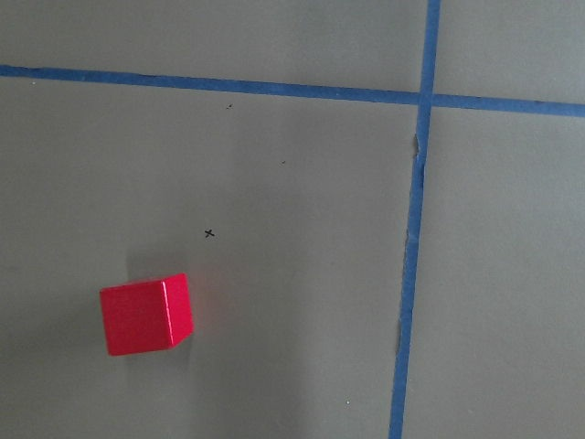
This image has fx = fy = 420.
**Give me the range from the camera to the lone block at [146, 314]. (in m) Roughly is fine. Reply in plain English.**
Estimated at 0.30 m.

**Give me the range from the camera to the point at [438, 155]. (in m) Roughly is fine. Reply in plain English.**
Estimated at 0.34 m.

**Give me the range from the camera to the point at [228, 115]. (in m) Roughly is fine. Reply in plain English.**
Estimated at 0.35 m.

